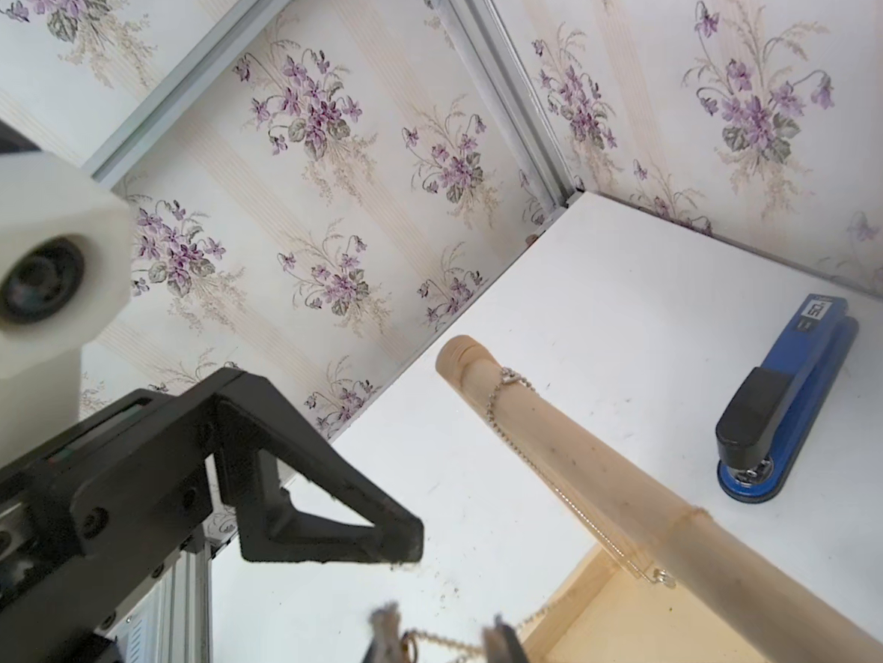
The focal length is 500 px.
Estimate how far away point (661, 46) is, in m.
0.425
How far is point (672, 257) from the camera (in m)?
0.523
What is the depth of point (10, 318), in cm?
9.0
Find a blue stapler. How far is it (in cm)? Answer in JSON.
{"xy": [769, 416], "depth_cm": 32.8}
